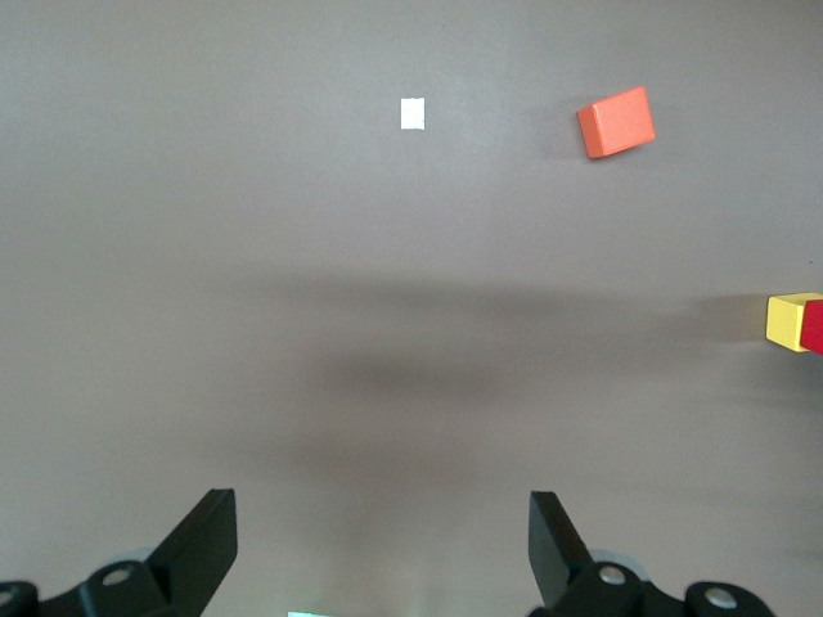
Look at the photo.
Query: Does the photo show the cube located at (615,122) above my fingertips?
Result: yes
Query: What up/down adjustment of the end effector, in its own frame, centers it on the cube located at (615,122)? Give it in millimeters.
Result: 213 millimeters up
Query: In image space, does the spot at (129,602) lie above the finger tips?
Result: no
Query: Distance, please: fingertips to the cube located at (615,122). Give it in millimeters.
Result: 426 millimeters
